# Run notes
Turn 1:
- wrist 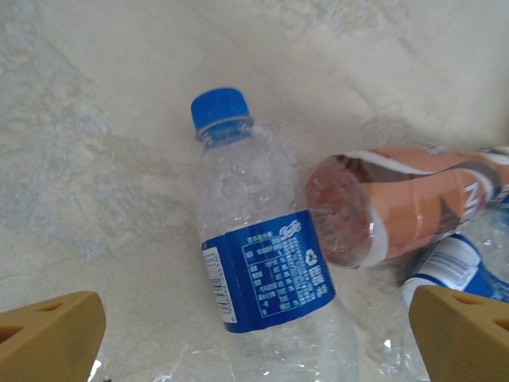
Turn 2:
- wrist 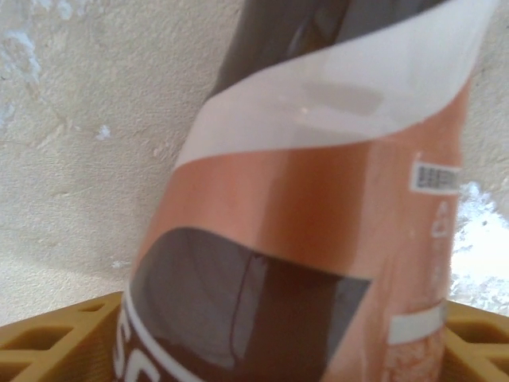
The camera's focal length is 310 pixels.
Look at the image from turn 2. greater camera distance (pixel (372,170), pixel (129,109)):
Pixel (129,109).
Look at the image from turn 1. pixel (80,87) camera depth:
0.176 m.
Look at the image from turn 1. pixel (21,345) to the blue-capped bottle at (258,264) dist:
0.082 m.
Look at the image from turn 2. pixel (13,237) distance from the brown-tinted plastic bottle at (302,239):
0.101 m.
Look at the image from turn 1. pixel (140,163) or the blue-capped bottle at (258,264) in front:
The blue-capped bottle at (258,264).
